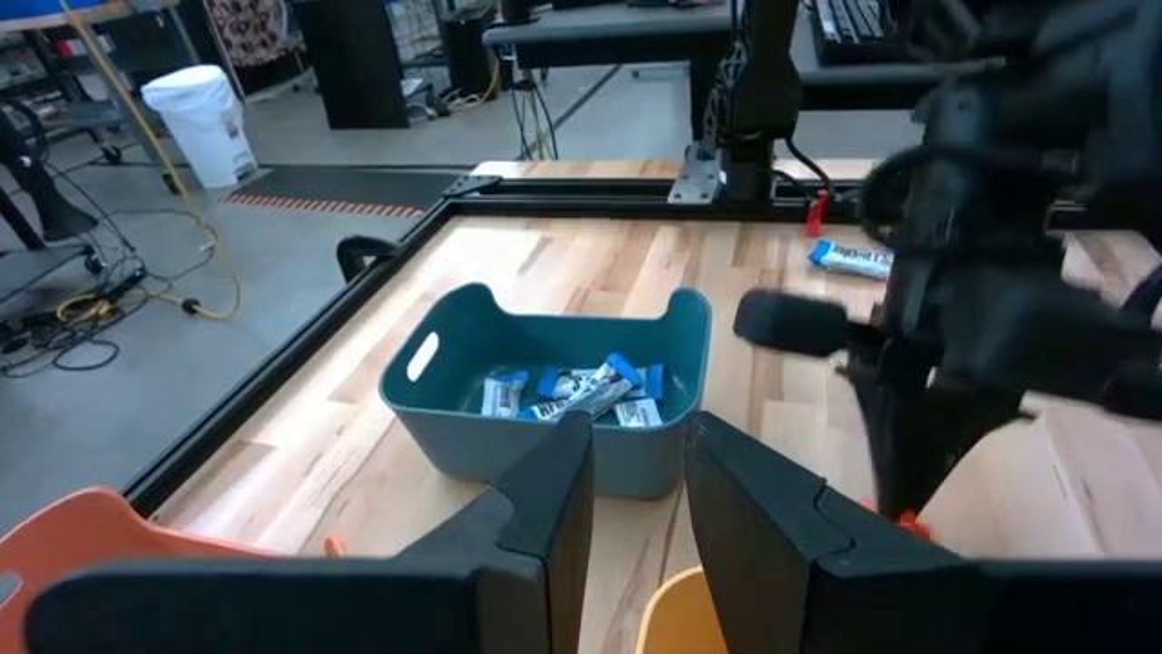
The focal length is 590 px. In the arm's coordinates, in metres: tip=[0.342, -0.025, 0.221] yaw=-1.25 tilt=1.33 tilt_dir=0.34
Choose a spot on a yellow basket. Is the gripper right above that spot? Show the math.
Yellow basket: pixel (672, 620)
Going straight down, the gripper lands: below the image
Gap right in the image ≈ 0.012 m
Gap up in the image ≈ 0.054 m
Image right, in the arm's axes = (cos(yaw), sin(yaw)) = (cos(-1.25), sin(-1.25)) = (0.315, -0.949)
Image up, in the arm's axes = (-sin(yaw), cos(yaw)) = (0.949, 0.315)
Move = gap right × image right + gap up × image up = 0.012 × (0.315, -0.949) + 0.054 × (0.949, 0.315) = (0.055, 0.006) m
Goal = tip + move = (0.342, -0.025) + (0.055, 0.006) = (0.397, -0.019) m
Length of the move = √(0.055² + 0.006²) = 0.055 m
Lined up (within 0.02 m)? 0.055 ≥ 0.02, so no
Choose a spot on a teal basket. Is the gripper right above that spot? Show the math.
Teal basket: pixel (491, 342)
Going straight down, the gripper lands: below the image
Gap right in the image ≈ -0.103 m
Gap up in the image ≈ 0.307 m
Image right, in the arm's axes = (cos(yaw), sin(yaw)) = (cos(-1.25), sin(-1.25)) = (0.315, -0.949)
Image up, in the arm's axes = (-sin(yaw), cos(yaw)) = (0.949, 0.315)
Move = gap right × image right + gap up × image up = -0.103 × (0.315, -0.949) + 0.307 × (0.949, 0.315) = (0.259, 0.194) m
Goal = tip + move = (0.342, -0.025) + (0.259, 0.194) = (0.601, 0.169) m
Length of the move = √(0.259² + 0.194²) = 0.324 m
Lined up (within 0.02 m)? 0.324 ≥ 0.02, so no
